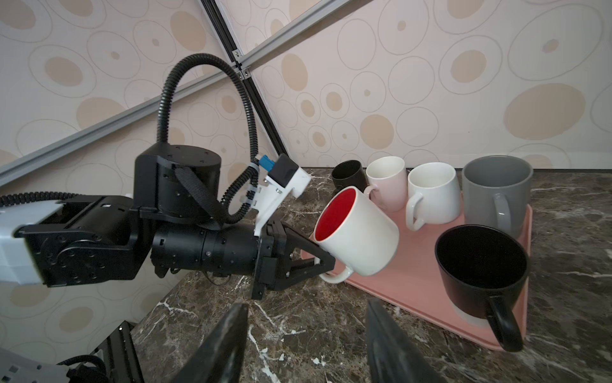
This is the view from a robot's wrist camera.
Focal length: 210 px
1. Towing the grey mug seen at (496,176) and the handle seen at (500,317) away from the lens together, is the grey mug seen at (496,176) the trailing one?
no
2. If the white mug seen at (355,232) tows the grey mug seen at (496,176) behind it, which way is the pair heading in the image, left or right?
left
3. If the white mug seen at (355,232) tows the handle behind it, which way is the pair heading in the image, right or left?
left
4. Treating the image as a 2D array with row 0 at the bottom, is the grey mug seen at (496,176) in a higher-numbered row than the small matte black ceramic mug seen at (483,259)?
yes
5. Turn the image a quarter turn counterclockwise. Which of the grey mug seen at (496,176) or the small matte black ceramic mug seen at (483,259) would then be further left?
the grey mug
